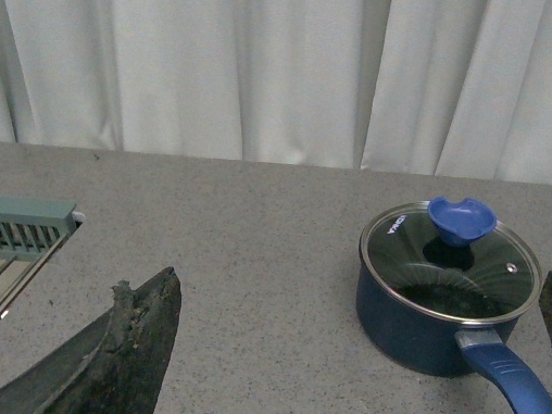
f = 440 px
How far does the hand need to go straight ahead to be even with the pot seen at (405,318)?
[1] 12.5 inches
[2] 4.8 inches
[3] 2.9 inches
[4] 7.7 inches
[4] 7.7 inches
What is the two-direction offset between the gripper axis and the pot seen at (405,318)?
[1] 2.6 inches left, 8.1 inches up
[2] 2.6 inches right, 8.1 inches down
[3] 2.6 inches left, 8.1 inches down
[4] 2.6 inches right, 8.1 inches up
[2] 2.6 inches right, 8.1 inches down
